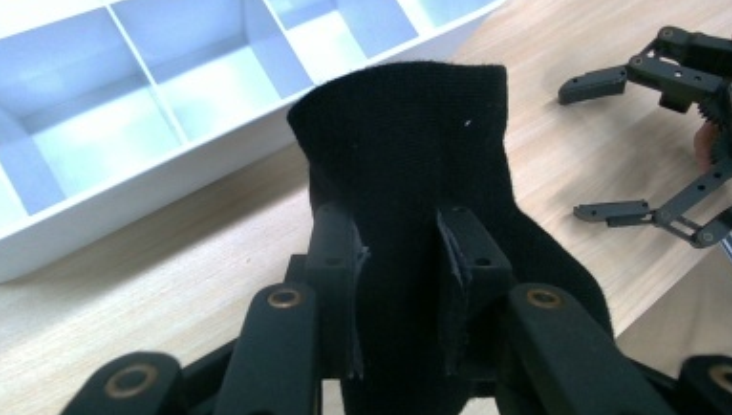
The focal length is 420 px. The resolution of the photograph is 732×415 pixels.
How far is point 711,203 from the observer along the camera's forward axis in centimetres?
32.3

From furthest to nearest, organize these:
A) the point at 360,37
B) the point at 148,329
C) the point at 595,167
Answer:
the point at 595,167 > the point at 360,37 > the point at 148,329

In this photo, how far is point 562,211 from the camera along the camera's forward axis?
286 mm

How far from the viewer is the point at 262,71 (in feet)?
0.783

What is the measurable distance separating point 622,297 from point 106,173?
1.074ft

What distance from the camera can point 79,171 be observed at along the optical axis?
0.659 ft

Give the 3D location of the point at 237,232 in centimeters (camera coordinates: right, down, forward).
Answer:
(-6.9, 1.3, 22.0)

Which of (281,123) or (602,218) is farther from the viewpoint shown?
(602,218)

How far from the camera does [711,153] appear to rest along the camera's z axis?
254mm

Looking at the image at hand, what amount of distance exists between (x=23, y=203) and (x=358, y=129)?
0.135 metres

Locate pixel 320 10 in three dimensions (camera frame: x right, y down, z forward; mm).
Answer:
(-29, -122, 256)

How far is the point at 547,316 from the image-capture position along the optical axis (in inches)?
2.60

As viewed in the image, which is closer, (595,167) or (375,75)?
(375,75)

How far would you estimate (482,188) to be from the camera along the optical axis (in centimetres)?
10.3

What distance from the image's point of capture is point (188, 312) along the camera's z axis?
20.6 centimetres

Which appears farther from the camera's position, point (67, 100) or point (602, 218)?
point (602, 218)

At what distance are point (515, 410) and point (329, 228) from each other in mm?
48

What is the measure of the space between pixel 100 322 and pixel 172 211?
0.062 metres

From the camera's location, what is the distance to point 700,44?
25.0cm

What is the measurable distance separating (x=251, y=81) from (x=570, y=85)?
206 millimetres

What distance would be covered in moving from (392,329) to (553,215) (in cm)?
22.2

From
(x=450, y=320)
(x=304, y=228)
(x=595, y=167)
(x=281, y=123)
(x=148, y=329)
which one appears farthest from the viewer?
(x=595, y=167)

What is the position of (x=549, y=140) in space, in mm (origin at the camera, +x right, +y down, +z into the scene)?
(128, -47, 294)
